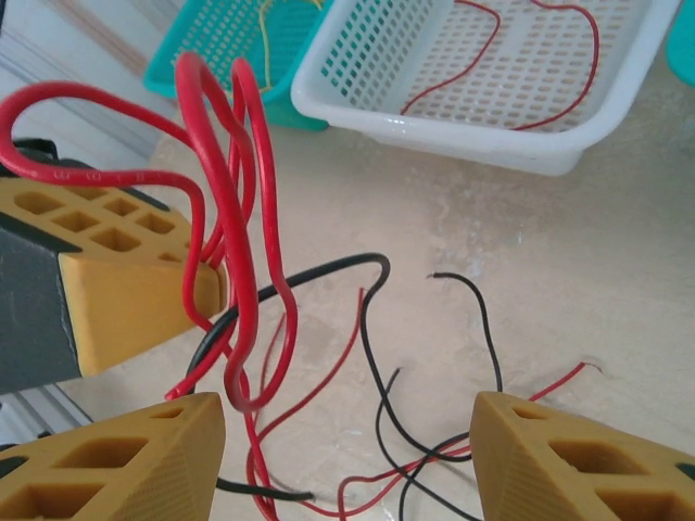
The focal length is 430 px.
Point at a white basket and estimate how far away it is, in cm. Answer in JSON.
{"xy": [377, 51], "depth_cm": 42.4}
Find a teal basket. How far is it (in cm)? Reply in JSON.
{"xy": [220, 29], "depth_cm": 57.7}
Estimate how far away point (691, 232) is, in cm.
28.9
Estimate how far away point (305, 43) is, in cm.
40.1
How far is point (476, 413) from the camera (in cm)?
9.1
